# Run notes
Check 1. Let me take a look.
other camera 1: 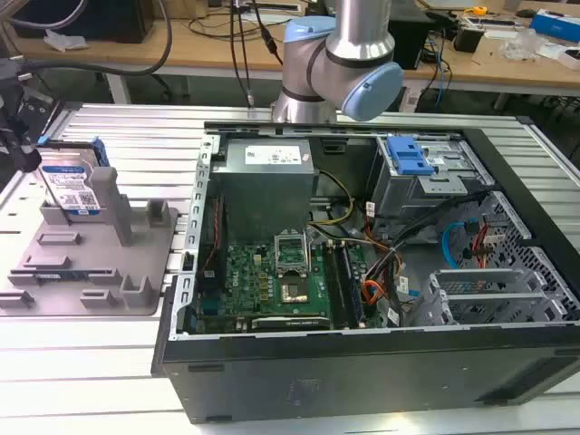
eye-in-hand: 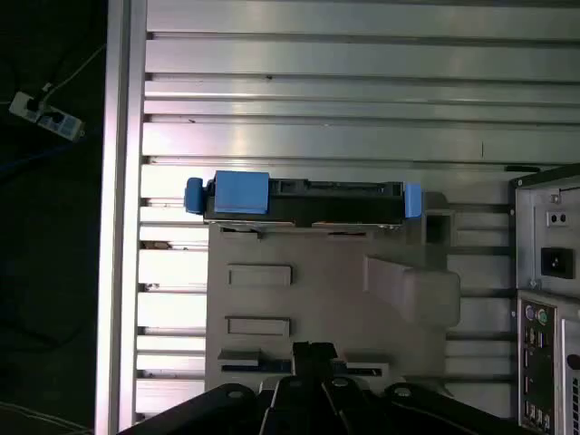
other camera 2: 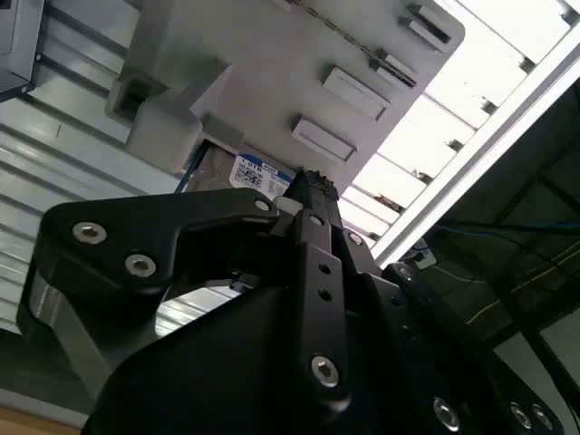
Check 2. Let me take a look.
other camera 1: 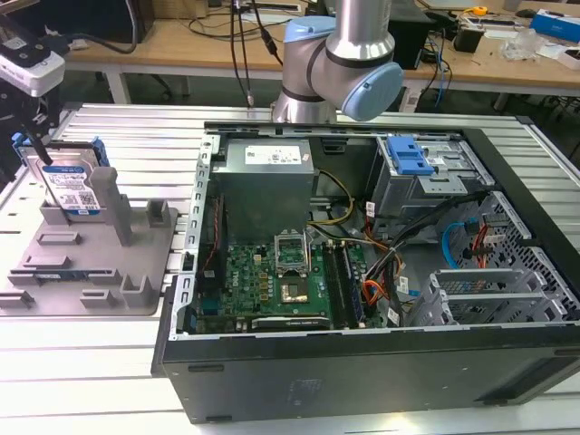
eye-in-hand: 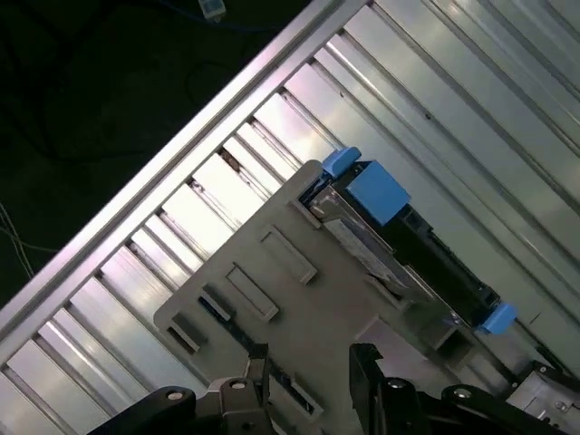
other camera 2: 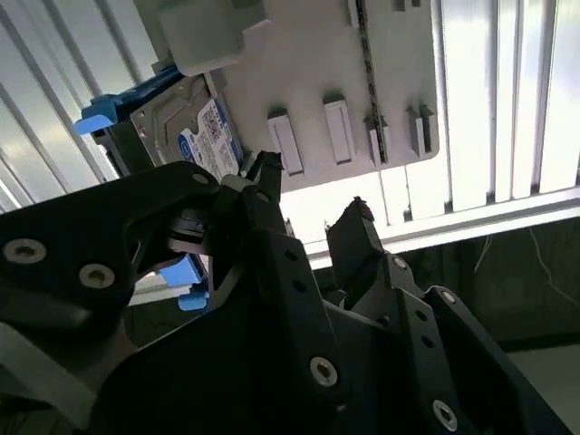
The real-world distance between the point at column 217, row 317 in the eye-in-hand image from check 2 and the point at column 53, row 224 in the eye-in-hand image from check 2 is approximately 112.1 centimeters.
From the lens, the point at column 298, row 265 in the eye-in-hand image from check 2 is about 31.7 centimeters away.
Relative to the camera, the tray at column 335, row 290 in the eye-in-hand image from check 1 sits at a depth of 32.6 centimeters.
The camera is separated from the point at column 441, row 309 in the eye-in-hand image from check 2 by 19.2 centimeters.
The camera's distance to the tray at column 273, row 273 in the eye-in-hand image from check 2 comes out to 32.3 centimeters.
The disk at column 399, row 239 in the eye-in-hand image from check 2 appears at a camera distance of 17.8 centimeters.
